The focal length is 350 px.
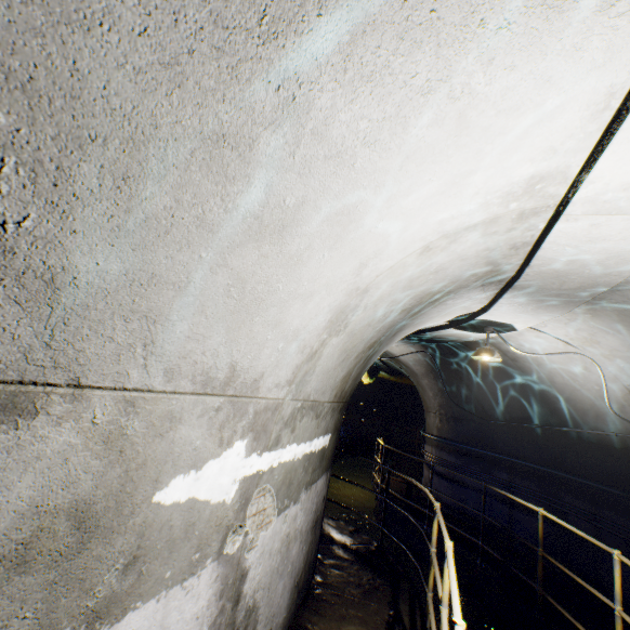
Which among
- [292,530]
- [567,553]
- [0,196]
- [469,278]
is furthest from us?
[567,553]

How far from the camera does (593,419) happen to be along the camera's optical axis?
5607mm

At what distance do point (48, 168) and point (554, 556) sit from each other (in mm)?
8608

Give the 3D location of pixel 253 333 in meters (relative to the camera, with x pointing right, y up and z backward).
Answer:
(-0.32, -0.10, -1.84)

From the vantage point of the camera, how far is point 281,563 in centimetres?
320

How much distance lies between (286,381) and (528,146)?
204cm

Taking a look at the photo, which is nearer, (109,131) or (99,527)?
(109,131)

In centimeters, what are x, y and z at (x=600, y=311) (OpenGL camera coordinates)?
(337, 5, -406)

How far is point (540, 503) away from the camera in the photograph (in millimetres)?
6597

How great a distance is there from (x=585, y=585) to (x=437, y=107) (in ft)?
17.5

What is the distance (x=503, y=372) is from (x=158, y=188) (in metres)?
7.66

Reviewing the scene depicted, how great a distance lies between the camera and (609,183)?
193cm

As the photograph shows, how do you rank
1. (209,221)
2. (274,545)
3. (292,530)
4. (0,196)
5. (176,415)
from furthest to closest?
(292,530), (274,545), (176,415), (209,221), (0,196)

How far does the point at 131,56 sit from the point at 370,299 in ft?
7.69

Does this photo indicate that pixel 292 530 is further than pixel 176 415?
Yes

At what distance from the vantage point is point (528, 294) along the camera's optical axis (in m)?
3.83

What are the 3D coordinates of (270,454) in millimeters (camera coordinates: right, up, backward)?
(-334, -1034, -2615)

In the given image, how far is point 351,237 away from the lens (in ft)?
6.34

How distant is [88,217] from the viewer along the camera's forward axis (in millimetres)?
891

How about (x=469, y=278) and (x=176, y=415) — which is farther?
(x=469, y=278)

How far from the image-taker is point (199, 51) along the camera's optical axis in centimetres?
83

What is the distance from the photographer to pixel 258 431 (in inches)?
92.6

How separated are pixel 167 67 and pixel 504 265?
11.2 feet
